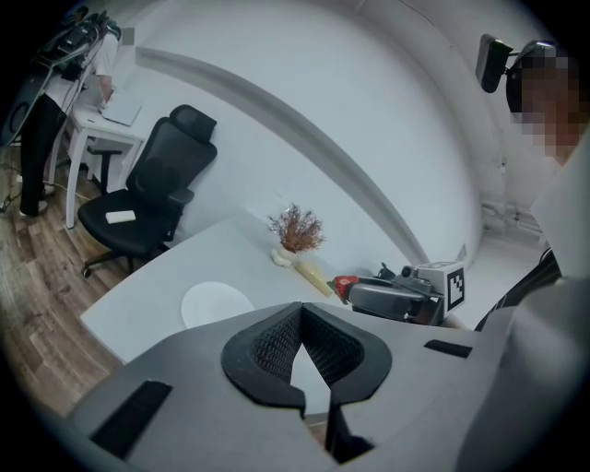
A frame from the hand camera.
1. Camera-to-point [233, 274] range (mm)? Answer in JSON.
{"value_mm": 354}
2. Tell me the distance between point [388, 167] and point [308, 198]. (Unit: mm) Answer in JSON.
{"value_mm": 649}
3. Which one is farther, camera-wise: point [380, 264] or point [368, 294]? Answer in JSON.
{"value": "point [380, 264]"}
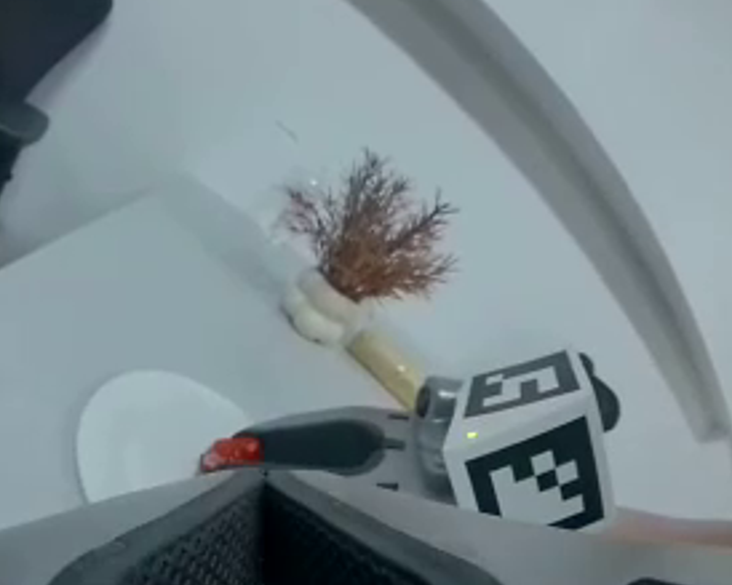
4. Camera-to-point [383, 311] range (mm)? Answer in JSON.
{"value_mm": 1160}
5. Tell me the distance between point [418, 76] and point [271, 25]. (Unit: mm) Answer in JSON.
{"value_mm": 375}
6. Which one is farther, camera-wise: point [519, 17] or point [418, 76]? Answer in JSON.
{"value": "point [418, 76]"}
